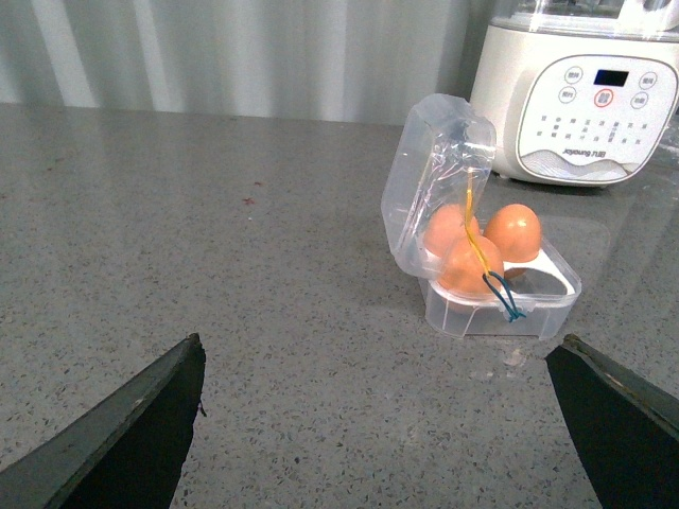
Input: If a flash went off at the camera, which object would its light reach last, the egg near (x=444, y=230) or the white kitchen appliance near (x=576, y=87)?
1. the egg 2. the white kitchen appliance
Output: 2. the white kitchen appliance
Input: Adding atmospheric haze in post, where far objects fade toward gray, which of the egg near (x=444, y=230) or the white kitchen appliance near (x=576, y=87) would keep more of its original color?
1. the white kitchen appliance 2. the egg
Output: 2. the egg
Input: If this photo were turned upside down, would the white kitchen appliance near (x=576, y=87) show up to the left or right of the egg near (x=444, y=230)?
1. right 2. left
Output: 2. left
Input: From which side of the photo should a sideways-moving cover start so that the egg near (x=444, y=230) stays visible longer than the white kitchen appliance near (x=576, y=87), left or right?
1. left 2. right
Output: 2. right
